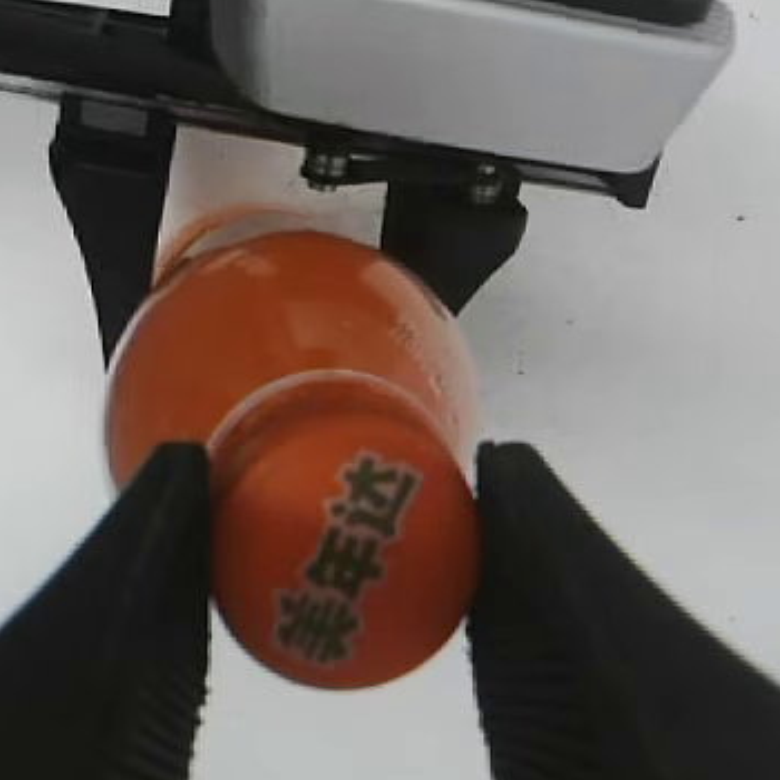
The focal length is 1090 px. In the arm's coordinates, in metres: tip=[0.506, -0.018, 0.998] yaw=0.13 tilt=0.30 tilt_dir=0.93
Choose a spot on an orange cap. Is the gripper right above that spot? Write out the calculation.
Orange cap: pixel (346, 560)
Where the gripper would land: (347, 528)
Gap right in the image ≈ -0.002 m
Gap up in the image ≈ 0.001 m
Image right, in the arm's axes = (cos(yaw), sin(yaw)) = (cos(0.13), sin(0.13)) = (0.992, 0.130)
Image up, in the arm's axes = (-sin(yaw), cos(yaw)) = (-0.130, 0.992)
Move = gap right × image right + gap up × image up = -0.002 × (0.992, 0.130) + 0.001 × (-0.130, 0.992) = (-0.002, 0.001) m
New position = tip + move = (0.506, -0.018) + (-0.002, 0.001) = (0.504, -0.017) m
Distance to move = √((-0.002)² + 0.001²) = 0.002 m
Lined up (within 0.02 m)? 0.002 < 0.02, so yes
